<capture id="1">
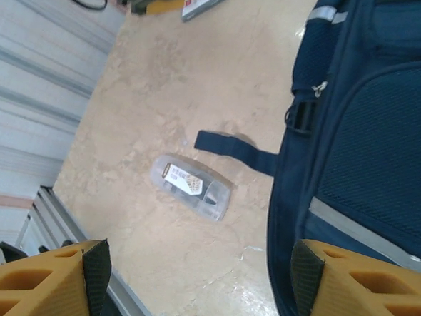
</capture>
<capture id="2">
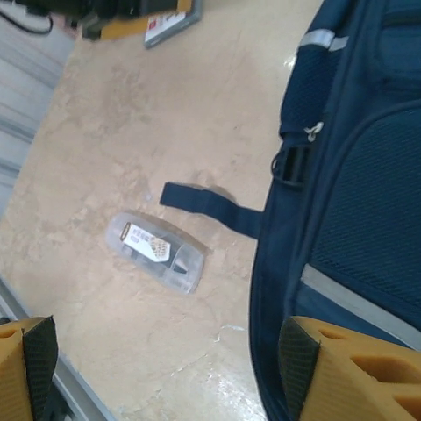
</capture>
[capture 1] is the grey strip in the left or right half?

right

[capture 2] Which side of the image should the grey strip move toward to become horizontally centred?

left

